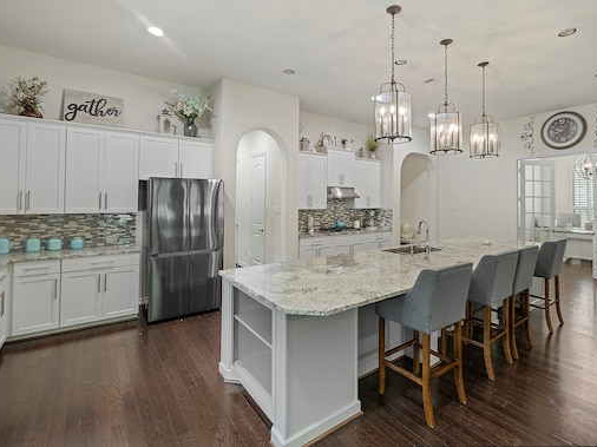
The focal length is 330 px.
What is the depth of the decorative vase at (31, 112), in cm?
328.7
